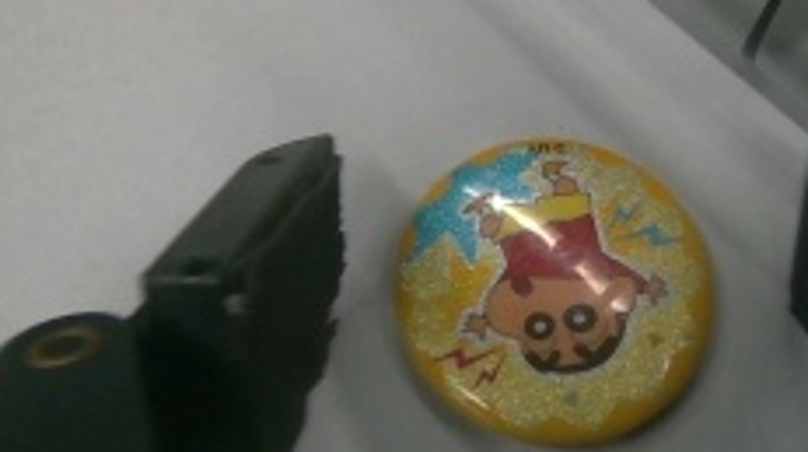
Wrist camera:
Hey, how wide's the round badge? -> Approx. 1.7 inches.
